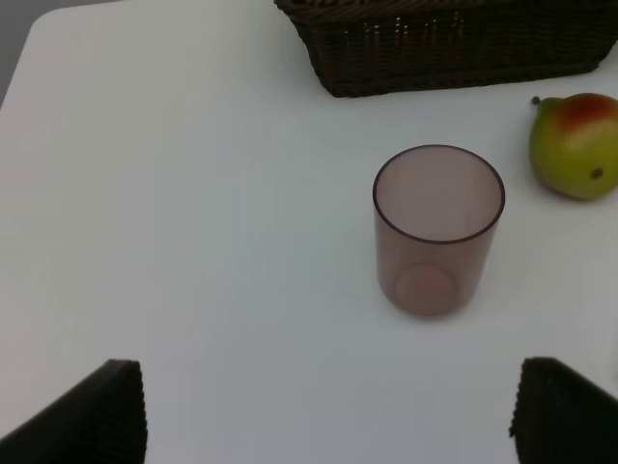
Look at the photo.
Operator: Hey, is the hand aimed at the cup @ (x=436, y=233) to within about 0.05 m?
[A] Yes [B] No
Robot: B
Operator: Going 0.5 m along the direction the fingers point: short of the cup @ (x=436, y=233) still?
[A] Yes [B] No
Robot: B
